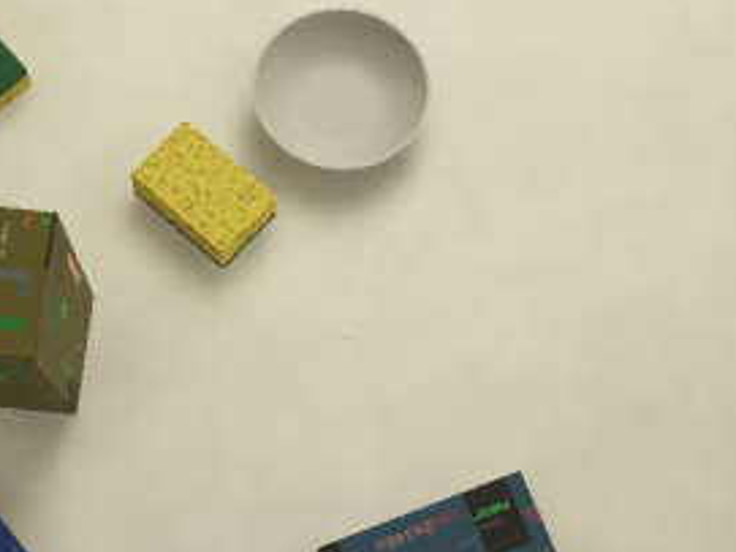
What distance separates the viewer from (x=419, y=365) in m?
0.786

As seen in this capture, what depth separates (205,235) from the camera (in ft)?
2.520

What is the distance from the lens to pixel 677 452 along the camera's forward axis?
786mm

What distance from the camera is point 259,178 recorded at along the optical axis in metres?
0.822

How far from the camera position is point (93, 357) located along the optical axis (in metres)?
0.757
